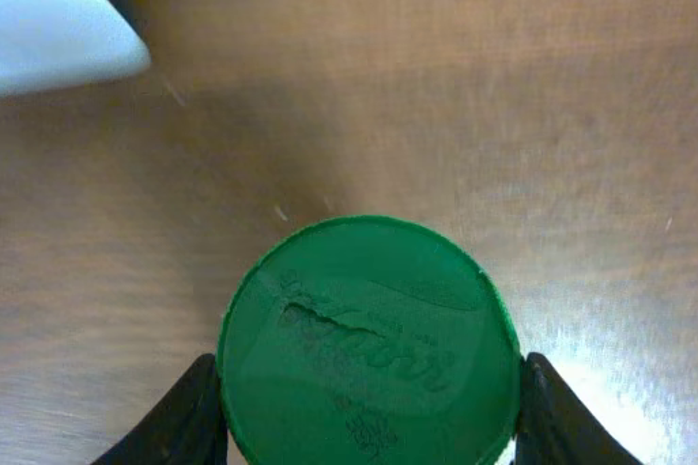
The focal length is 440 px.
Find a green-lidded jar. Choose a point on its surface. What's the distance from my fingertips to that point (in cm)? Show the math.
Where the fingertips would meet: pixel (362, 381), depth ≈ 9.5 cm
Green-lidded jar: pixel (369, 358), depth ≈ 8.8 cm
Ahead = object depth - fingertip depth = 8.8 - 9.5 = -0.7 cm
Right of the fingertips ≈ 0.1 cm
Down from the fingertips ≈ -0.7 cm
Total distance = √(ahead² + right² + down²) = √((-0.7)² + 0.1² + (-0.7)²) = 1.0 cm
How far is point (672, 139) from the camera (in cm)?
18.3
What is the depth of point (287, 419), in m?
0.085
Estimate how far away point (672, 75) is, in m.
0.180
